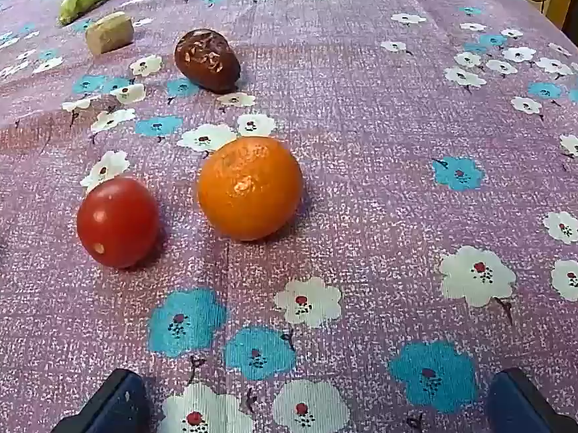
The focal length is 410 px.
Please work out how wide the orange near column 251, row 180 is. Answer in centimeters.
Answer: 3.5 cm.
What's the distance to the orange near column 251, row 180 from the camera position in centimeters?
Answer: 12.6 cm.
